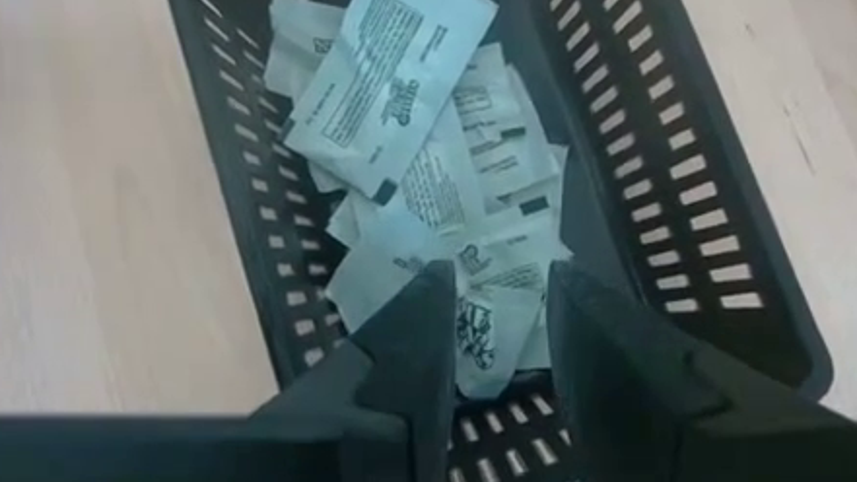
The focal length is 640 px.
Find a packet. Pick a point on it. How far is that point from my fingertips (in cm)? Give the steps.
Where the fingertips would meet: at (496, 309), depth ≈ 10.9 cm
Packet: at (370, 103), depth ≈ 17.4 cm
Ahead = object depth − fingertip depth = 17.4 − 10.9 = 6.5 cm
Right of the fingertips ≈ -2.8 cm
Down from the fingertips ≈ -4.5 cm
Straight-line distance = √(ahead² + right² + down²) = √(6.5² + (-2.8)² + (-4.5)²) = 8.4 cm
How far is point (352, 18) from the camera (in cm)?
17.0
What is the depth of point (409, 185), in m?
0.18
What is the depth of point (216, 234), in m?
0.19
